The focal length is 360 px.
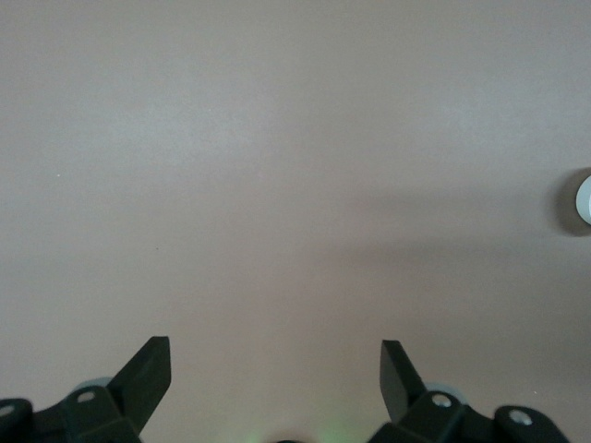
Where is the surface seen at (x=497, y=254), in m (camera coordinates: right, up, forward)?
(0.354, -0.051, 0.633)

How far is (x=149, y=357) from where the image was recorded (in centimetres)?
13.1

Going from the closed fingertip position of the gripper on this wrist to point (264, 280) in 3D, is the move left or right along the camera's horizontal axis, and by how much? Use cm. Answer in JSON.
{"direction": "left", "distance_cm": 5.0}

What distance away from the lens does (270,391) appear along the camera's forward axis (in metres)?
0.678

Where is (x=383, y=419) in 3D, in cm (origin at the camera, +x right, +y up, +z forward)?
(16.5, -37.6, 68.9)

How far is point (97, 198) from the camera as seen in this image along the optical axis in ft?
2.020

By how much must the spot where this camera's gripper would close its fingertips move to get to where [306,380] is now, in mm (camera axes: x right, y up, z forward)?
(25, -231, 510)

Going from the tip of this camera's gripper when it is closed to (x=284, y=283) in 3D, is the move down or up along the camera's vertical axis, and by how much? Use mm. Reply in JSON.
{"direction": "down", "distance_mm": 42}

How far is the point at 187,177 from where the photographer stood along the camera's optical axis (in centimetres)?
60.9

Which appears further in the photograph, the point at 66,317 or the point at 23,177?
the point at 66,317

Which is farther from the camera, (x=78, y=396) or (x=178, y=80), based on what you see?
(x=178, y=80)

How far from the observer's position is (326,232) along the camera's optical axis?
62.5cm

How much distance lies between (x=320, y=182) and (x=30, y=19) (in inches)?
20.90

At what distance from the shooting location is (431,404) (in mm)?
103

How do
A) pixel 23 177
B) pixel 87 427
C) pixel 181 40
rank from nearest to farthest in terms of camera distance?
pixel 87 427
pixel 181 40
pixel 23 177

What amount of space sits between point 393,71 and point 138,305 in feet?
1.974

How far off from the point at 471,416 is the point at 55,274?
72.4cm

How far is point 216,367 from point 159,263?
224 millimetres

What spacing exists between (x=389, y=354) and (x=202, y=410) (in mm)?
665

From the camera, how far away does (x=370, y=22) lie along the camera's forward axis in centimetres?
56.8

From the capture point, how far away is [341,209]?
61.9cm

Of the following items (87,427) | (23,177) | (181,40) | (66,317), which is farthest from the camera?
(66,317)

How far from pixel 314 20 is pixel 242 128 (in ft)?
0.675

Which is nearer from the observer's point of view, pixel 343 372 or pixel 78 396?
pixel 78 396

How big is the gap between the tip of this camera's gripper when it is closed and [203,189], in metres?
0.489

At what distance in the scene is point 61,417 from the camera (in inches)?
3.96

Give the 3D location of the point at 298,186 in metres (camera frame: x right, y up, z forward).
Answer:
(0.001, 0.066, 0.612)
